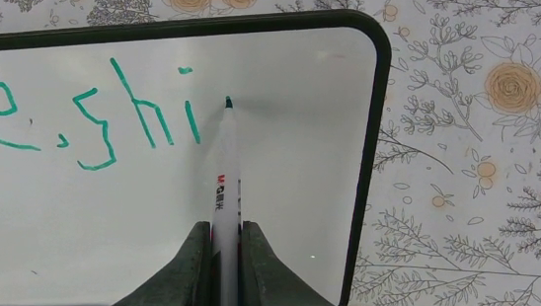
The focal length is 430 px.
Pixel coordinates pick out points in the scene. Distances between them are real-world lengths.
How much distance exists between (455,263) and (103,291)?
25.1 cm

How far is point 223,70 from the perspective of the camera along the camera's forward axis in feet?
0.588

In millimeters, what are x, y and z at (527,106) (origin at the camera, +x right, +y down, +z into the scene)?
(190, -34, 339)

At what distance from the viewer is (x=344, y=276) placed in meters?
0.269

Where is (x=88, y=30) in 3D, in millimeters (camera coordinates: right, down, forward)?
(-72, -49, 166)

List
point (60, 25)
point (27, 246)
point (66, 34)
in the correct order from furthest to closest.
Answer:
point (60, 25)
point (27, 246)
point (66, 34)

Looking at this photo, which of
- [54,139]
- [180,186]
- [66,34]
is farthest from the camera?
[180,186]

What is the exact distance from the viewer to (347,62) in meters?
0.181

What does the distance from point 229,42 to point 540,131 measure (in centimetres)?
27.2

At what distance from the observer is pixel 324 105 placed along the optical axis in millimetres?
192

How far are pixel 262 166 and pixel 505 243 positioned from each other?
215mm

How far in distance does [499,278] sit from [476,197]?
0.197 feet

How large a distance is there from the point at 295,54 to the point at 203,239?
0.295ft

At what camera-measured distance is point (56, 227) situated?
0.752 feet

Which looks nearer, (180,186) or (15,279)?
(180,186)

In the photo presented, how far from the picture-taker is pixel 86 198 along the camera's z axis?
217 millimetres

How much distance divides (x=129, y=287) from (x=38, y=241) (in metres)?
0.065

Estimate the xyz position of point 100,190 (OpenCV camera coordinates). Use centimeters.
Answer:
(-8.9, 1.9, 21.4)

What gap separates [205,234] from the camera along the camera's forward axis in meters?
0.128

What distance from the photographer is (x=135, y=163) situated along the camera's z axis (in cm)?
20.5

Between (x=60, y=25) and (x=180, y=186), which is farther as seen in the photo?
(x=60, y=25)

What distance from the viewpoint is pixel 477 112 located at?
1.109ft

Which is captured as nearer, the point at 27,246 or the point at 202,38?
the point at 202,38
